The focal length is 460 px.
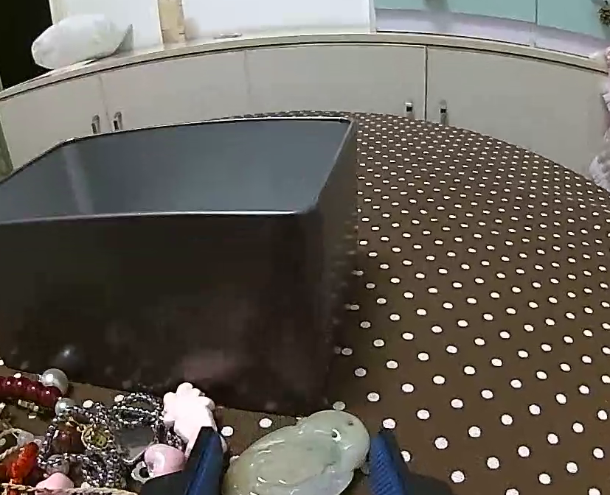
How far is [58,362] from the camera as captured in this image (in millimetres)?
148

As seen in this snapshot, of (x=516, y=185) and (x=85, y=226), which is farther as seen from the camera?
(x=516, y=185)

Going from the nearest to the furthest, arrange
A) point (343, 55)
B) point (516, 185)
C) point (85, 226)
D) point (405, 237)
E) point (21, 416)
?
point (85, 226) < point (21, 416) < point (405, 237) < point (516, 185) < point (343, 55)

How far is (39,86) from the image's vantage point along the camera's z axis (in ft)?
3.33

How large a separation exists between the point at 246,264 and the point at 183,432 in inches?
2.11

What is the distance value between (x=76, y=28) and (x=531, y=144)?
51.77 inches

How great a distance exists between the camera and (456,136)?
1.246 feet

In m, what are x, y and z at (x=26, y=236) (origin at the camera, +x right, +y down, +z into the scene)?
(-0.084, -0.006, 0.120)

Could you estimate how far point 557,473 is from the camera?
0.348 ft

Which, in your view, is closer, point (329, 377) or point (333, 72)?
point (329, 377)

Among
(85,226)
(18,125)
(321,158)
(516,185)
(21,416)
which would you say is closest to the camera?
(85,226)

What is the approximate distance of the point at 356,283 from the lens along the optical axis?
0.633ft

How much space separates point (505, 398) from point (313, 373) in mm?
65

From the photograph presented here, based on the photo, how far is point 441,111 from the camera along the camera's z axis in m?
0.90

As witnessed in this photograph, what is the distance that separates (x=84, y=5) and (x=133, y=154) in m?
1.58

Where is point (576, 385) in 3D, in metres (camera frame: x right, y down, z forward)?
(0.096, 0.044, 0.134)

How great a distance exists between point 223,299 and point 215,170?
0.10 metres

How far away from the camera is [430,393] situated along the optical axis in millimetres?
137

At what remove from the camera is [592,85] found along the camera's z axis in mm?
787

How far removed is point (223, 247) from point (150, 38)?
1.55m

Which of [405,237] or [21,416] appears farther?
[405,237]

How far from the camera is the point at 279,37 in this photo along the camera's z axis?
892 millimetres

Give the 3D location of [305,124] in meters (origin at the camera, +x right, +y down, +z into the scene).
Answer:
(0.000, -0.051, 0.183)
